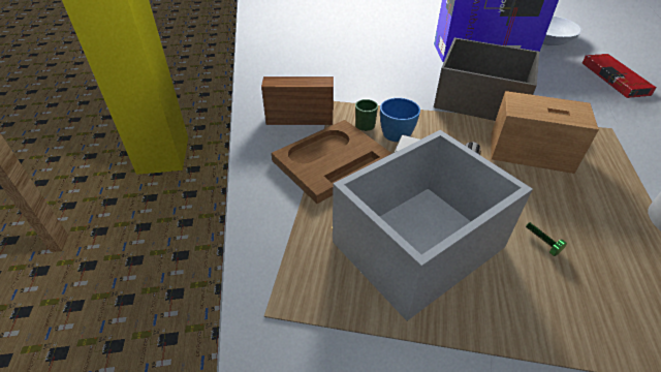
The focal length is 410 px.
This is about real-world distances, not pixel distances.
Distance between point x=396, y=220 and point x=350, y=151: 0.124 m
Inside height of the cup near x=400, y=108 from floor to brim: 0.037 m
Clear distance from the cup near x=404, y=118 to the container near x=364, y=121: 0.006 m
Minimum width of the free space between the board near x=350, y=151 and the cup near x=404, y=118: 0.025 m
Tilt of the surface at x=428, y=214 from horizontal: 0°
